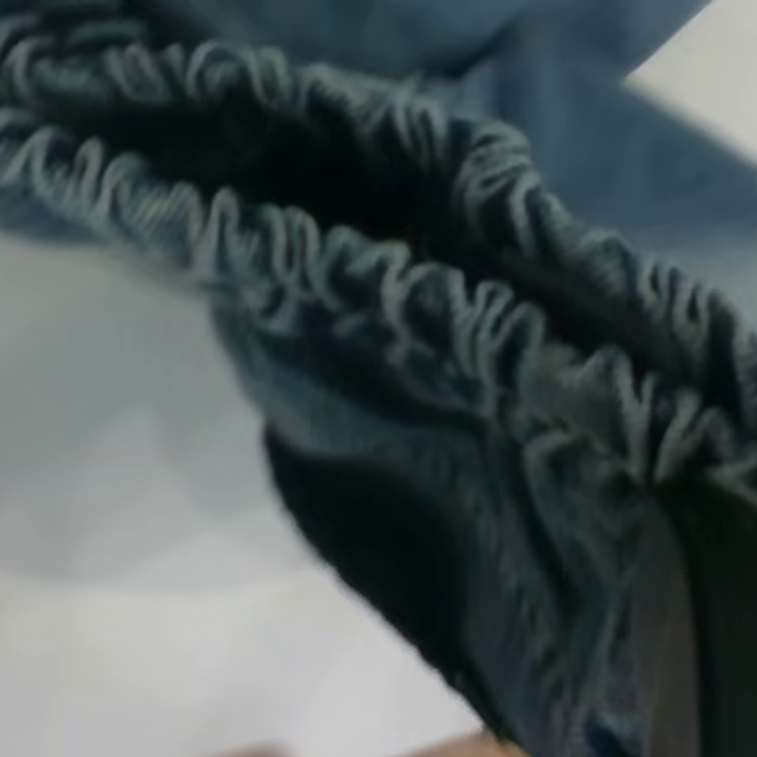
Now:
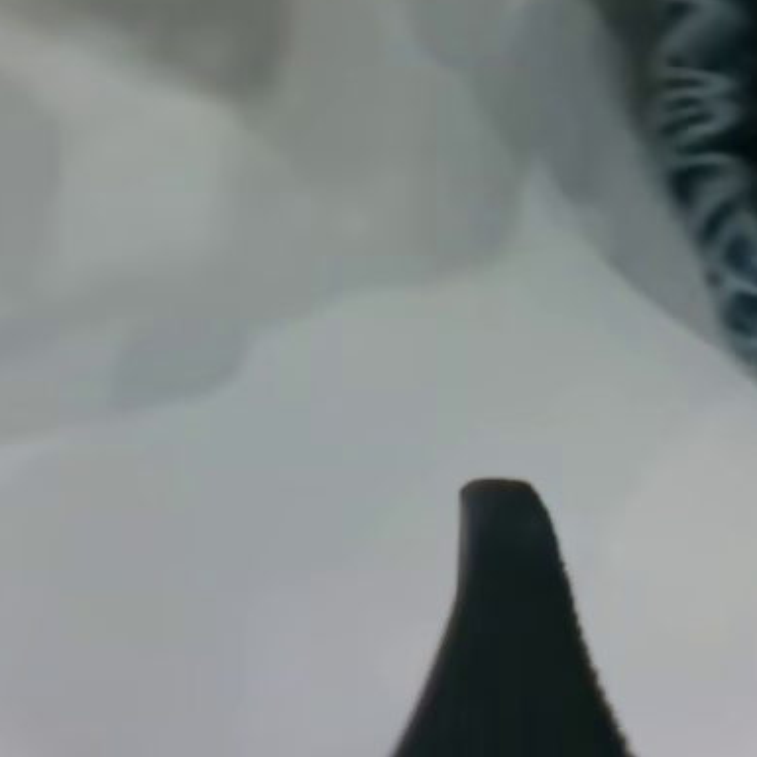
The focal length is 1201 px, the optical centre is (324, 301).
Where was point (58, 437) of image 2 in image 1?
out of view
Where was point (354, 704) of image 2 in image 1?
out of view
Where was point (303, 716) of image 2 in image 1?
out of view
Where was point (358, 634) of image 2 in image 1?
out of view
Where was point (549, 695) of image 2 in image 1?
on the gripper
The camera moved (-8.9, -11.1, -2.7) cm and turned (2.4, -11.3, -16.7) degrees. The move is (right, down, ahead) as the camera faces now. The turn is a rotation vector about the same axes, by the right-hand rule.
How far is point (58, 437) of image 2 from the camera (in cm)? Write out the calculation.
Match in image 1: out of view, so can't triangulate
Estimated depth ≈ 16.1 cm
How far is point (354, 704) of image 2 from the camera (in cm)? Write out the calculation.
Match in image 1: out of view, so can't triangulate
Estimated depth ≈ 22.4 cm
